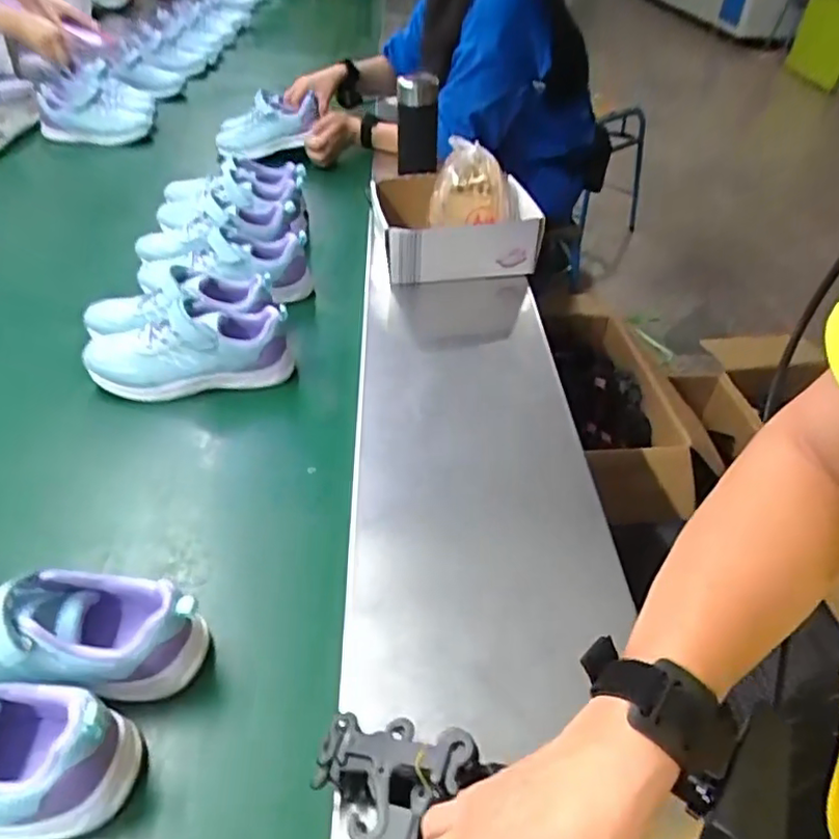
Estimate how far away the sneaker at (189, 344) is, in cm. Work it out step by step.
Edges: (82, 361), (287, 334)
True size parallel to the image plane ≈ 25.3 cm
Size in pixels = √((287 − 82)² + (361 − 334)²) = 207 px
Focal length ≈ 630 px
Distance = focal length × true size / size in pixels = 630 × 25.3 / 207 = 77.0 cm
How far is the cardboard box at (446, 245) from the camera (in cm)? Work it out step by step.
Edges: (378, 230), (543, 217)
True size parallel to the image plane ≈ 26.2 cm
Size in pixels = √((543 − 378)² + (230 − 217)²) = 166 px
Distance = focal length × true size / size in pixels = 630 × 26.2 / 166 = 99.4 cm
